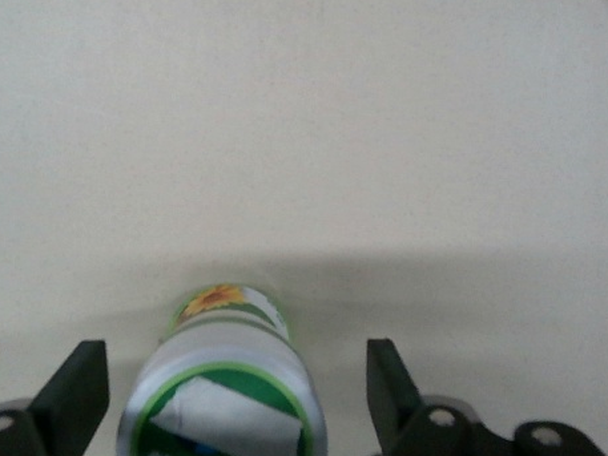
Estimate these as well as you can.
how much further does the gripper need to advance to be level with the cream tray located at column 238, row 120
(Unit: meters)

0.072 meters

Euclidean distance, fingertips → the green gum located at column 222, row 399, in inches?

0.9 inches

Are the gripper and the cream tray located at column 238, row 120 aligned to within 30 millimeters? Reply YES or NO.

NO

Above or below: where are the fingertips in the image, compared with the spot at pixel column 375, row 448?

above

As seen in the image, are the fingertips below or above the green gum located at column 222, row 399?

above

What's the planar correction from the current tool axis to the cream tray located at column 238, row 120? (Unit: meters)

0.004 meters left / 0.067 meters up

